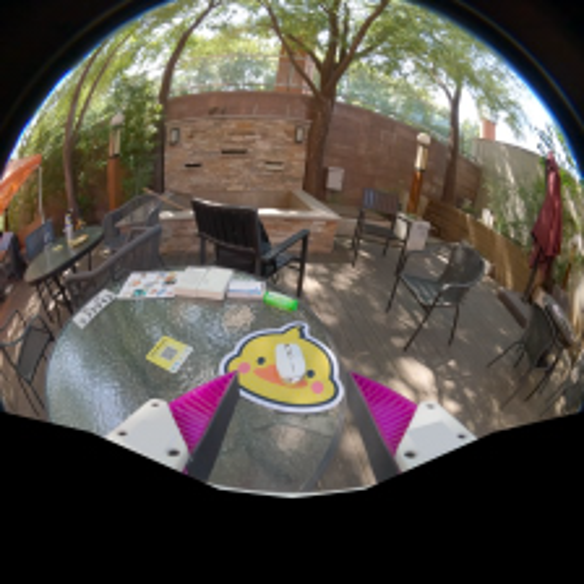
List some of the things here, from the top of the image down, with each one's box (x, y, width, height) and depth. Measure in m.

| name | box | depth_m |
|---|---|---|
| lamp post | [407, 133, 23, 81] | 2.750 |
| black patio chair | [352, 188, 52, 78] | 2.481 |
| black patio chair | [102, 193, 60, 63] | 1.957 |
| black patio chair | [193, 198, 117, 99] | 1.094 |
| black patio chair | [65, 224, 99, 86] | 0.846 |
| black patio chair | [386, 242, 99, 107] | 1.347 |
| open book | [175, 269, 57, 31] | 0.613 |
| sticker sheet | [117, 271, 60, 29] | 0.614 |
| green packet | [263, 292, 34, 18] | 0.605 |
| yellow duck mouse pad | [219, 323, 125, 89] | 0.410 |
| yellow card | [146, 336, 47, 37] | 0.430 |
| white computer mouse | [276, 344, 29, 39] | 0.443 |

